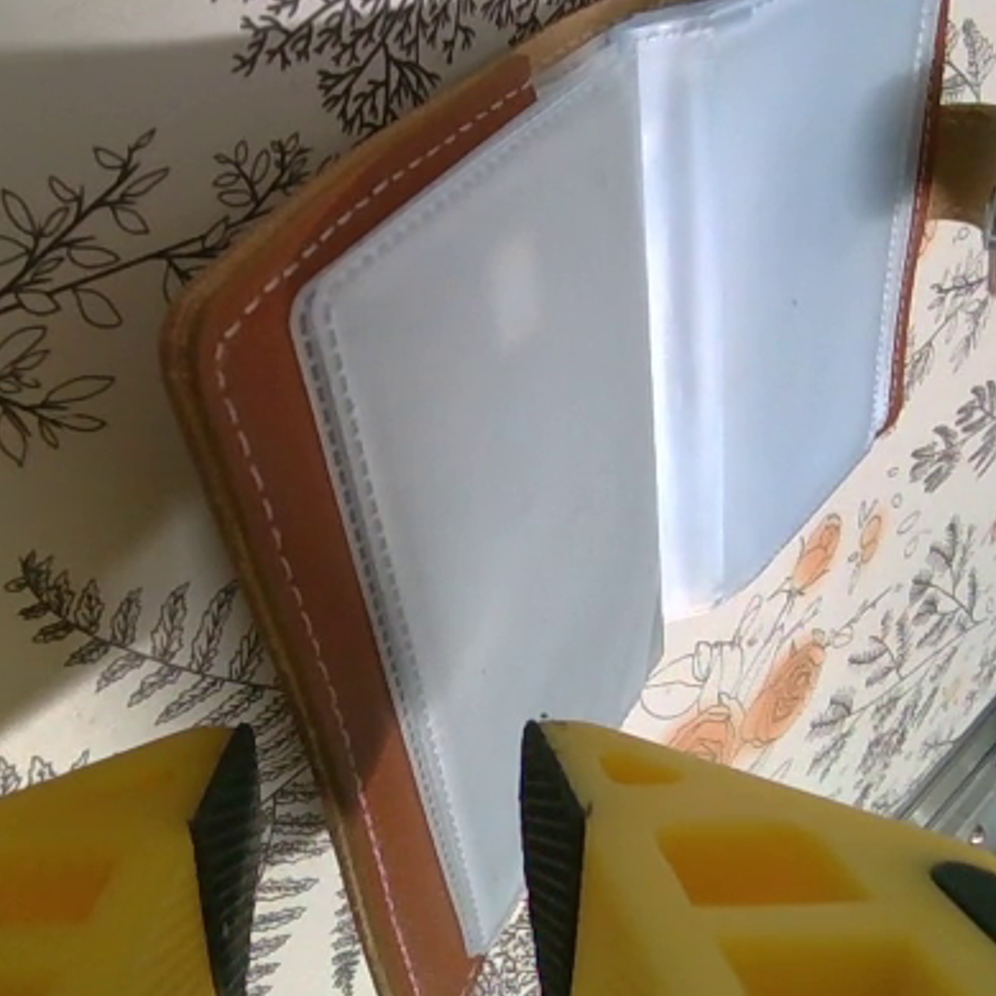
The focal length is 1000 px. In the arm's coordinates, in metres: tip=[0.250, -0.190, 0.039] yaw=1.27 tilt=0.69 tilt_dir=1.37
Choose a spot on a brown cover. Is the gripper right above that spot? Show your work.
Brown cover: pixel (228, 348)
Spot straight below the gripper: (336, 721)
Error right in the image ~ -0.009 m
Error up in the image ~ 0.041 m
Image right, in the arm's axes = (cos(yaw), sin(yaw)) = (cos(1.27), sin(1.27)) = (0.296, 0.955)
Image up, in the arm's axes = (-sin(yaw), cos(yaw)) = (-0.955, 0.296)
Move = error right * image right + error up * image up = -0.009 * (0.296, 0.955) + 0.041 * (-0.955, 0.296) = (-0.042, 0.004) m
Goal = tip + move = (0.250, -0.190) + (-0.042, 0.004) = (0.208, -0.186) m
Distance to move = sqrt((-0.042)**2 + 0.004**2) = 0.042 m
Lined up (within 0.02 m)? 0.042 >= 0.02, so no
